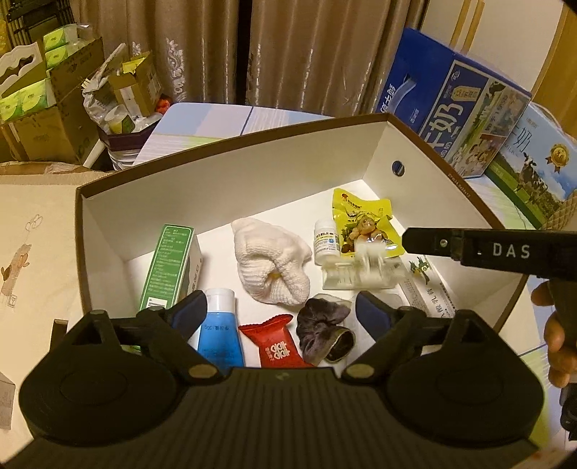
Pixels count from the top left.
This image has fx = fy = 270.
Toward the box seen at (461,106): must the yellow packet seen at (361,220) shift left or right in the frame?
Answer: Right.
Is the yellow packet seen at (361,220) farther from the camera than the red sachet seen at (277,349)? Answer farther if so, closer if not.
Answer: Farther.
width of the white cloth seen at (271,254) less than 0.1 m? Yes or no?
Answer: Yes.
To get the box seen at (461,106) onto the red sachet seen at (277,349), is the required image direction down or up?
Answer: Down.
In terms of the image's left and right, which way does the box seen at (461,106) go to reach the white cloth seen at (271,254)?
Answer: Left.
To get to the box seen at (461,106) in this view, which way must the red sachet seen at (277,349) slide, left or right?
Answer: Right.
